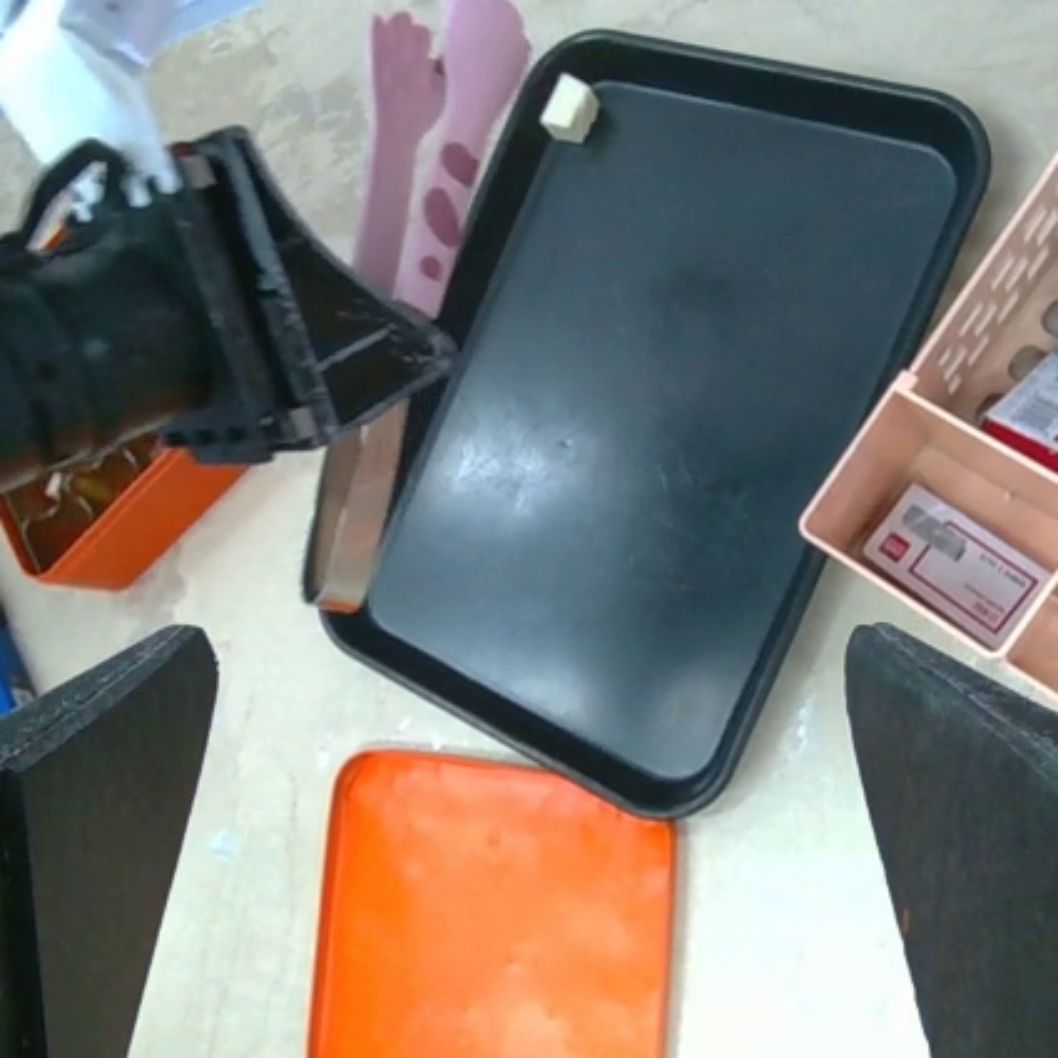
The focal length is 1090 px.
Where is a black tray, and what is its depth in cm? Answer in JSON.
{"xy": [705, 257], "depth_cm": 52.5}
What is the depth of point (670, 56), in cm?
52.3
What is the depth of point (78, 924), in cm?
10.6
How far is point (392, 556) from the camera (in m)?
0.581
